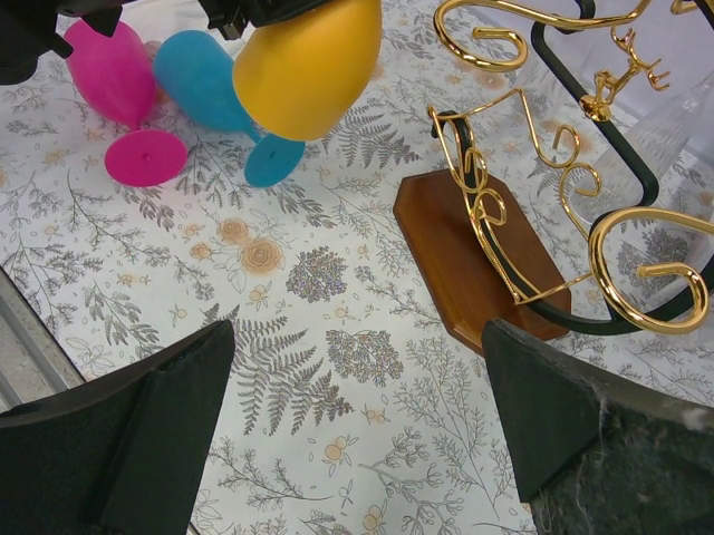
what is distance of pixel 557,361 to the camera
10.2 cm.
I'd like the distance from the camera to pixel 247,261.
42.3 cm.
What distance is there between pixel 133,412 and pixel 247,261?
34.7 cm.
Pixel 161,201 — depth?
44.5 cm.
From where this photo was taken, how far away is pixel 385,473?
34.7 cm.
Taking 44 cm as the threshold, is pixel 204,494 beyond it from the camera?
No.
